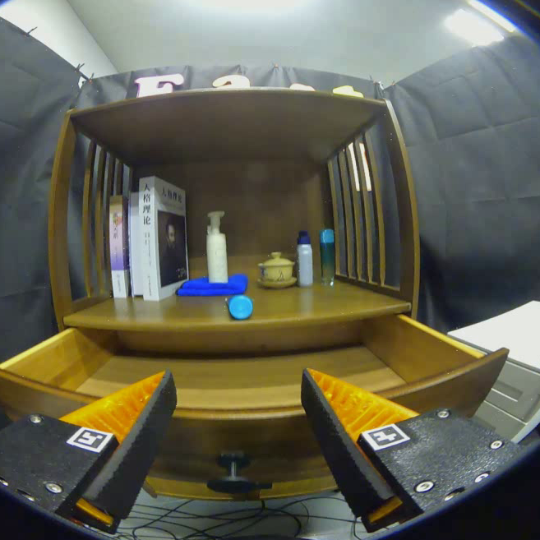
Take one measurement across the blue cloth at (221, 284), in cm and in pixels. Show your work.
Real span ≈ 13.9 cm
Edges: (180, 287), (248, 283)
Apparent span = sqrt((248 - 180)^2 + (287 - 283)^2) = 68 px
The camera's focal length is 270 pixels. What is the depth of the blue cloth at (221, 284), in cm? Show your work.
Depth = focal length * real span / apparent span = 270 * 13.9 / 68 = 55.2 cm
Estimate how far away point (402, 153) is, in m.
0.34
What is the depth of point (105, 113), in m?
0.35
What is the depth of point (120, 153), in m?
0.54
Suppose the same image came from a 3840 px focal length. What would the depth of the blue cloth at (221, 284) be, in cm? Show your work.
Depth = focal length * real span / apparent span = 3840 * 13.9 / 68 = 784.9 cm
